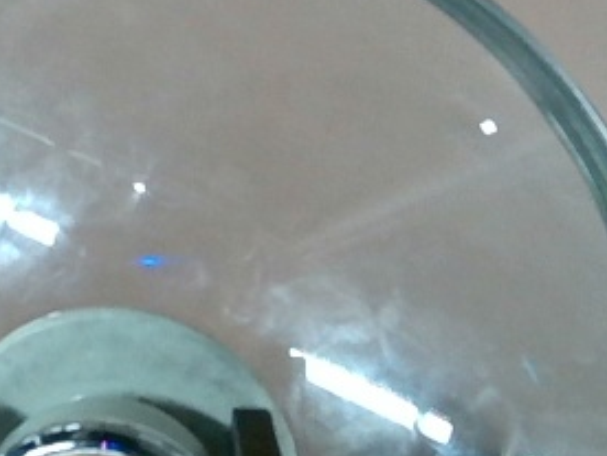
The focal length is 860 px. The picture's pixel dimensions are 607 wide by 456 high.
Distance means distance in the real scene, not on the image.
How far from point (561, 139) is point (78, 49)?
11.3cm

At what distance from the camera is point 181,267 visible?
0.217 m

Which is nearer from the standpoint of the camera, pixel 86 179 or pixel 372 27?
pixel 86 179

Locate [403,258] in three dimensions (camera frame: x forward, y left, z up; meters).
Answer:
(0.347, -0.037, -0.011)

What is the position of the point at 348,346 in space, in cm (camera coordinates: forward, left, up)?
(23.5, -1.1, -3.1)

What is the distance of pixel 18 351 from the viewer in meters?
0.150

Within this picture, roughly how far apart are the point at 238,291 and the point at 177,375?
7.0 cm

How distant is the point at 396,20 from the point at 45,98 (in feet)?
0.513

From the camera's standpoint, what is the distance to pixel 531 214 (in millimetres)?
350

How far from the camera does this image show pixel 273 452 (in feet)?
0.478

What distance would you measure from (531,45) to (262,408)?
9.1 cm

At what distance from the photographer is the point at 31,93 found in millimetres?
199

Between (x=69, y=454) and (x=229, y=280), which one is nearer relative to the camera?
(x=69, y=454)

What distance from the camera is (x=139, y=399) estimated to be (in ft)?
0.493

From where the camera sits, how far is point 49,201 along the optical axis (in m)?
0.203

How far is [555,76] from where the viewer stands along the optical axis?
183 mm

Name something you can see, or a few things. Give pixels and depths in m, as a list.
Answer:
- lid [150, 261]: 0.215 m
